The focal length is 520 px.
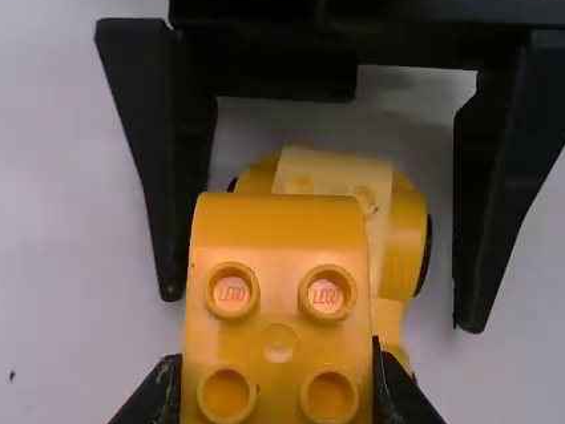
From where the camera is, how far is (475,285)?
0.142 m

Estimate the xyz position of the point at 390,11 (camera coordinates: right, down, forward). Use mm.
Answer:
(26, -49, 125)

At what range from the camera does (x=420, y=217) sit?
14.8 cm

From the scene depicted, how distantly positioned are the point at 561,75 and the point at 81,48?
0.590 ft

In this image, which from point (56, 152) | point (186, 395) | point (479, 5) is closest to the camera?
point (186, 395)

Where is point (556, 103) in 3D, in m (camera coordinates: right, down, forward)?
(0.065, -0.026, 0.125)

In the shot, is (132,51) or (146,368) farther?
(146,368)

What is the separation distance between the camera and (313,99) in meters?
0.185

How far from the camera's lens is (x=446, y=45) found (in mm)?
137

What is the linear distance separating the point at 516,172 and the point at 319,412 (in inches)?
3.23

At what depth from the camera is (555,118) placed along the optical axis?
0.126m

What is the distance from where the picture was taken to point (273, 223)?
0.312 feet

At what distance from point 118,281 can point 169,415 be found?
3.87 inches

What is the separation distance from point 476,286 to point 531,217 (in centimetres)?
5.6

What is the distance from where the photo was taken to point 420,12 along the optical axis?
124mm

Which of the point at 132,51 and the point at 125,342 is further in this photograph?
the point at 125,342

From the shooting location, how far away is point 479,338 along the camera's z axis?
0.164 m

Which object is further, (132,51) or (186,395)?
(132,51)

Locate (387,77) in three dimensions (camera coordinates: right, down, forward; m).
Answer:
(0.042, -0.054, 0.209)

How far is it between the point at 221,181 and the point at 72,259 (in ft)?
0.190

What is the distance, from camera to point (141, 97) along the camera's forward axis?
13.3 centimetres

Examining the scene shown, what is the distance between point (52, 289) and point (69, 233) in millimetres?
20

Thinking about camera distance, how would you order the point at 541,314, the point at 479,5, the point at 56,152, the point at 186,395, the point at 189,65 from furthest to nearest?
the point at 56,152, the point at 541,314, the point at 189,65, the point at 479,5, the point at 186,395
